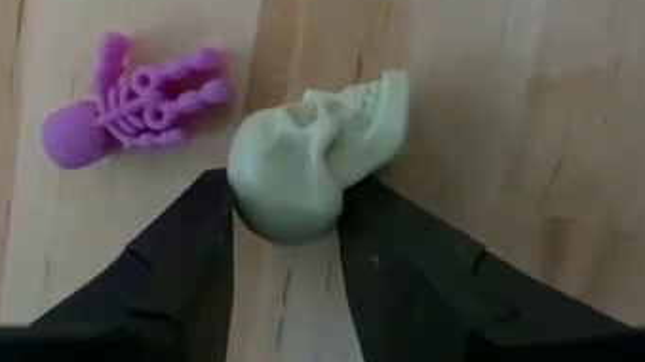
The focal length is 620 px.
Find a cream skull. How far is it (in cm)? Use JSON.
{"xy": [316, 147], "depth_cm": 9.0}
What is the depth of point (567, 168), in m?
0.101
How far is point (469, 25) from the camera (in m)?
0.102
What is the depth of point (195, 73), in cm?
10.8
